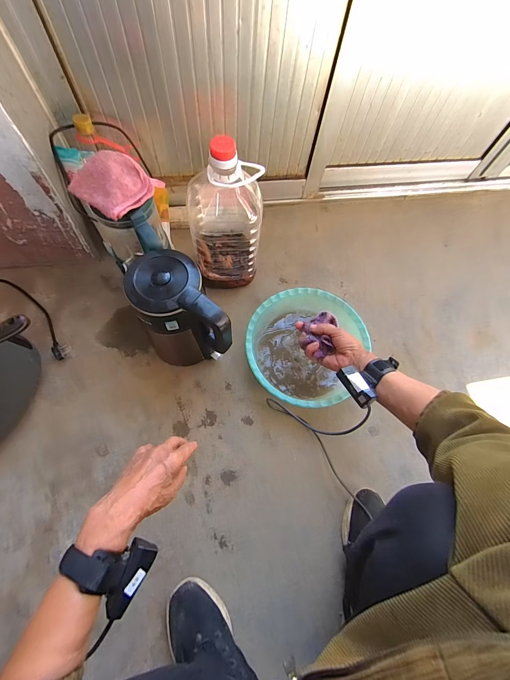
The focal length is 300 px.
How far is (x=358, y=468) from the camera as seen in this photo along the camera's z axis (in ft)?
2.106

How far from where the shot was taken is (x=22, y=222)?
0.656 m

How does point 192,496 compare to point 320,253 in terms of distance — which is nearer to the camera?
point 192,496

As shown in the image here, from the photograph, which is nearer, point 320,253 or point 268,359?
point 268,359

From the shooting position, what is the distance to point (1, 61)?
47.3 centimetres

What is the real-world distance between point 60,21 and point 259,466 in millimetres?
881

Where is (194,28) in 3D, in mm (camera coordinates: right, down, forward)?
(-108, -554, 527)

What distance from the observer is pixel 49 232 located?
68.3 centimetres

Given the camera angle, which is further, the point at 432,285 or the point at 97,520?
the point at 432,285

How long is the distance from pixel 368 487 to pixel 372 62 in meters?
0.917

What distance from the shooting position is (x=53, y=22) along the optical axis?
496mm

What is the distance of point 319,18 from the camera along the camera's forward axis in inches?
21.43

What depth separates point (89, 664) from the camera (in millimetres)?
500

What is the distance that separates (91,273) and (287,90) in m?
0.628

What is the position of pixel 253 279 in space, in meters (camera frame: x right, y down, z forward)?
(-0.005, -0.159, 0.778)

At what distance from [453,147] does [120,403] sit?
3.860ft

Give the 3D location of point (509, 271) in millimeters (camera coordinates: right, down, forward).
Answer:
(740, -200, 863)

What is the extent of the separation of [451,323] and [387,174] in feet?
1.623

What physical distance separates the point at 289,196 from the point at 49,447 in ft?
2.931

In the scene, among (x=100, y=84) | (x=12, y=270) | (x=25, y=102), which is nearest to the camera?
(x=25, y=102)

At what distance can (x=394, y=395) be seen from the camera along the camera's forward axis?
0.460 m

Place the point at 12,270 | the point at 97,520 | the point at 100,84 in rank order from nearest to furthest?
the point at 97,520 < the point at 100,84 < the point at 12,270

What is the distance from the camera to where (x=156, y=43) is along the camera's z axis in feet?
1.769
